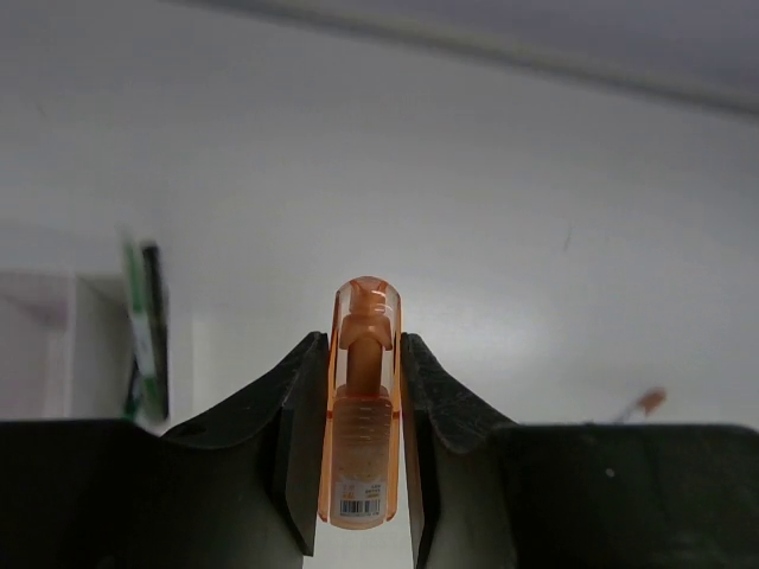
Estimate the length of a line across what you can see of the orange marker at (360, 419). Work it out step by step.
Physical span ≈ 8.2 cm
Endpoints: (356, 529), (367, 278)
Span in the image = sqrt((367 - 356)^2 + (529 - 278)^2) = 251 px
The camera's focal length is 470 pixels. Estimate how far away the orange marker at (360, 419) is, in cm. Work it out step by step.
Depth = focal length * physical span / span in the image = 470 * 8.2 / 251 = 15.4 cm
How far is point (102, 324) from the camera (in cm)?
28.5
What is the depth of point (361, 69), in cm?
41.8
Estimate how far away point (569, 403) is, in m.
0.39
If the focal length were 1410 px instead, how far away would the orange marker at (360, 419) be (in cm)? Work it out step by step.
Depth = focal length * physical span / span in the image = 1410 * 8.2 / 251 = 46.1 cm
